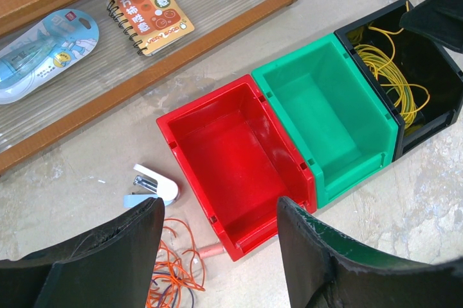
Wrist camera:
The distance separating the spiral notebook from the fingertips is 12.9 inches.
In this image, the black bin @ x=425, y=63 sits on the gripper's right.
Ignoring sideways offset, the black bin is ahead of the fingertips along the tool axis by 10.3 inches.
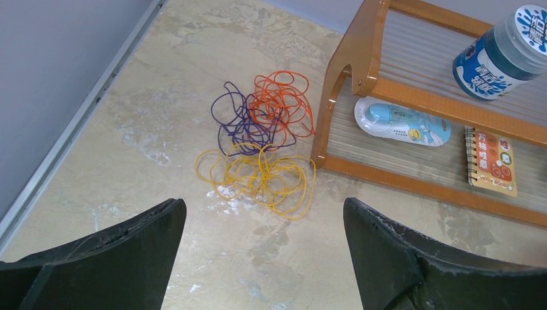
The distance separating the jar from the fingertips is 10.6 inches.
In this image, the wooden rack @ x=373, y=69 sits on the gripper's right.
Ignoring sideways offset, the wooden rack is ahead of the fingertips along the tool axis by 6.3 inches.
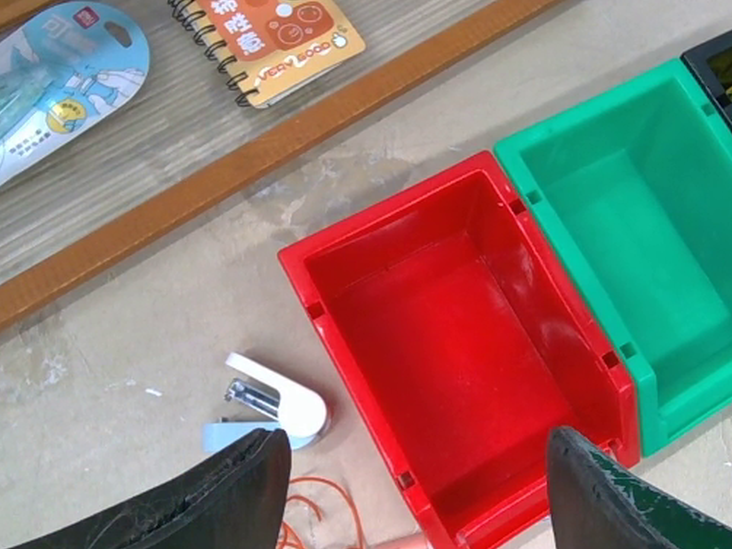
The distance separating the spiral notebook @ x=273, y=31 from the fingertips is 12.8 inches.
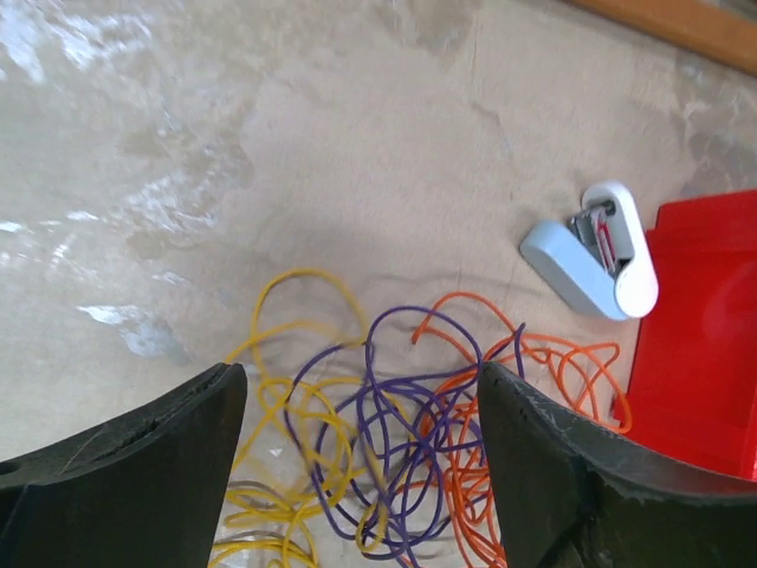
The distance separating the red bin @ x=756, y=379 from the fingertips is 6.8 inches.
